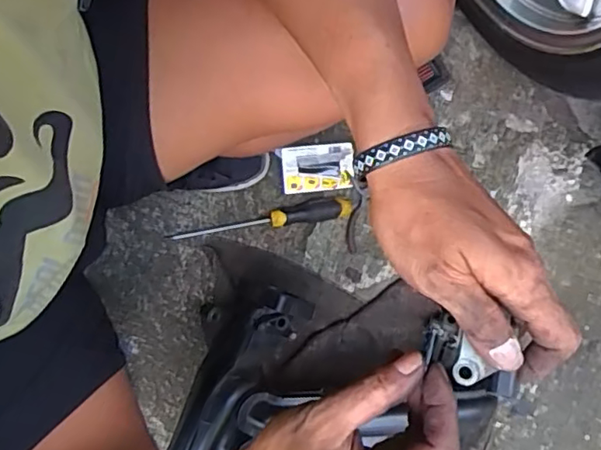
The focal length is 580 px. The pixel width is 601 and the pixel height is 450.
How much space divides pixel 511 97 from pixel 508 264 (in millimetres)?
656

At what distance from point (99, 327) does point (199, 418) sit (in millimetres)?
189

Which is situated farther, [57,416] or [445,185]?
[57,416]

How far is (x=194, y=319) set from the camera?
0.793 m

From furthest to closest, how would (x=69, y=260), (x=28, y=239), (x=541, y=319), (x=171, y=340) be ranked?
1. (x=171, y=340)
2. (x=69, y=260)
3. (x=28, y=239)
4. (x=541, y=319)

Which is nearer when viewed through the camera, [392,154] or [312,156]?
[392,154]

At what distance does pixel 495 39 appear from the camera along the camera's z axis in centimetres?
78.5

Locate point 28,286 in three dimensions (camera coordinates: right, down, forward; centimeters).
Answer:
(-19.4, 4.4, 41.5)

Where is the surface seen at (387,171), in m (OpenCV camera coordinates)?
(0.045, -0.028, 0.300)

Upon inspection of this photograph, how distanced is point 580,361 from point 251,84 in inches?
26.81

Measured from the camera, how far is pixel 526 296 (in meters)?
0.283

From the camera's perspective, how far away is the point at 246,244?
806 millimetres

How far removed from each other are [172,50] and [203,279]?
42.8 cm

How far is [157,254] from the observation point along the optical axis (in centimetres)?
78.6

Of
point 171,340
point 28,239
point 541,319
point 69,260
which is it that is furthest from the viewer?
point 171,340

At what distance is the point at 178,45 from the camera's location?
42.1cm

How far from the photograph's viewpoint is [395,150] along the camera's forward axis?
29.7 centimetres

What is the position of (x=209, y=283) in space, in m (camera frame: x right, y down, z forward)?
(-0.126, 0.081, 0.801)

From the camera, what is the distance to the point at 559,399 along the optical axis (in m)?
0.839

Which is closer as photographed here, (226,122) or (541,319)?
(541,319)

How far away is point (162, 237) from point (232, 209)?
101mm

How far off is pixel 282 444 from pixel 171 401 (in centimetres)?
53.3

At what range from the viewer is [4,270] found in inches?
15.19
